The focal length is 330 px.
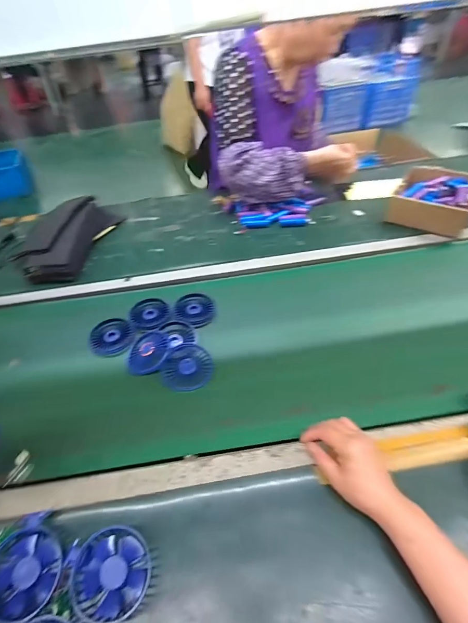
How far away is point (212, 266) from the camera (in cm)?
82.3

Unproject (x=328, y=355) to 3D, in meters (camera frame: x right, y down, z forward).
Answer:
(0.200, 0.095, 0.735)

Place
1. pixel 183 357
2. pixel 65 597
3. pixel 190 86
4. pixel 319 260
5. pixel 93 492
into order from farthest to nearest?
pixel 190 86, pixel 319 260, pixel 183 357, pixel 93 492, pixel 65 597

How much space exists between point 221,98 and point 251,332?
0.623m

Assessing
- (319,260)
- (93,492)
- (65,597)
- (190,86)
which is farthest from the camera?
(190,86)

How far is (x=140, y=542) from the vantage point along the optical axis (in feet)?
1.319

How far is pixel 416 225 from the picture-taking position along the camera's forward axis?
0.839 metres

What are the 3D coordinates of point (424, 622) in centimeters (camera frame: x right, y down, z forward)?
(19.4, 32.3, 36.0)

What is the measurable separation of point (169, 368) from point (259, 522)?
0.886 feet

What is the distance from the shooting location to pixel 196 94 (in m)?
2.078

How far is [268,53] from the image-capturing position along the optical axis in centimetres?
88.8

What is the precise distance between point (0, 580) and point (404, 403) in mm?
675

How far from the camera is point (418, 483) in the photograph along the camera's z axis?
477 millimetres

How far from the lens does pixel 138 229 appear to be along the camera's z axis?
2.964ft

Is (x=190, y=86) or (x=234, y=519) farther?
(x=190, y=86)

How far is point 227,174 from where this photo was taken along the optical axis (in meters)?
0.858

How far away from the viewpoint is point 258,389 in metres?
0.714

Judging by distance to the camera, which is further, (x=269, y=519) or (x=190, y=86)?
(x=190, y=86)

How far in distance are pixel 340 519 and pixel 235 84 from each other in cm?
94.9

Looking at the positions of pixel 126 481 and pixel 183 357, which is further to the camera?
pixel 183 357

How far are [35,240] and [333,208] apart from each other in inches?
33.23

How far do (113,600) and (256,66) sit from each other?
1102mm

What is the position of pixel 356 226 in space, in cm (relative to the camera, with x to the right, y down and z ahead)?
(31.2, -22.2, 88.5)
